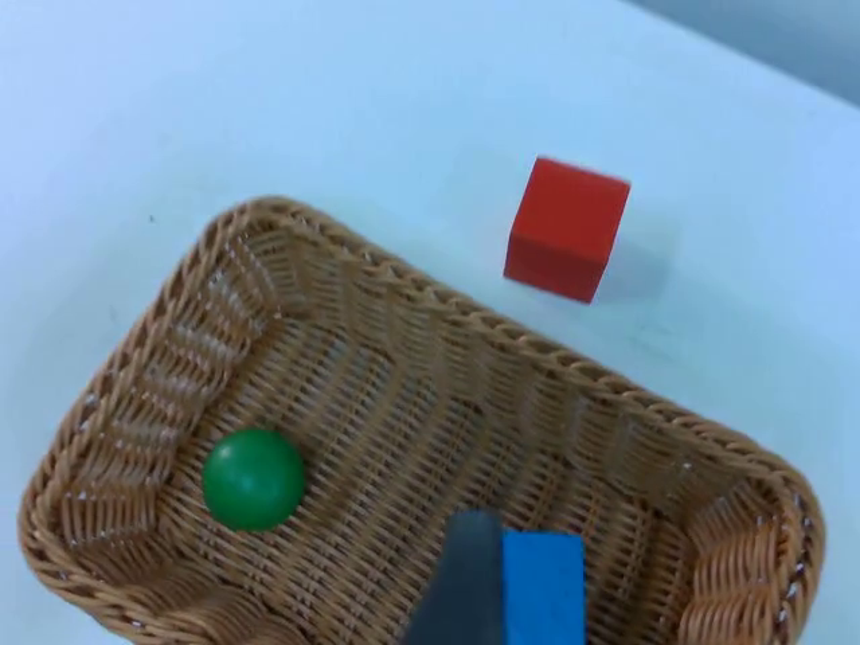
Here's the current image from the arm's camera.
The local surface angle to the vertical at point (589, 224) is 86°.
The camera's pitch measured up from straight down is 23°.
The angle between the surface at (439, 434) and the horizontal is 3°.
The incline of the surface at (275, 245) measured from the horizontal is 69°.
